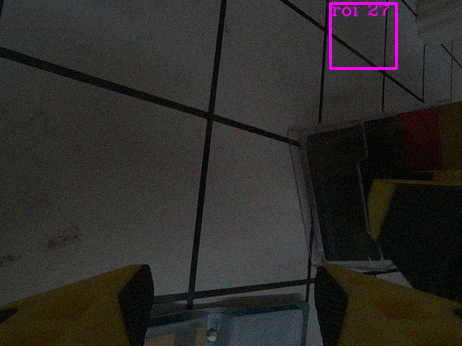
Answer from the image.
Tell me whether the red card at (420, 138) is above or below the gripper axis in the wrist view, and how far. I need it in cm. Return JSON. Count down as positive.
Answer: {"down_cm": -0.7}
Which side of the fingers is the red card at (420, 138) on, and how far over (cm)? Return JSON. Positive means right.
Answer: {"right_cm": 13.2}
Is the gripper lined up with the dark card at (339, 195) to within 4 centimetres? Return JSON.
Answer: {"answer": false}
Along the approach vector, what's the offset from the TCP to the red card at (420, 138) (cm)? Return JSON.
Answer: {"answer_cm": 12.1}
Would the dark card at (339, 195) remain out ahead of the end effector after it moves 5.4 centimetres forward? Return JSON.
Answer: {"answer": true}
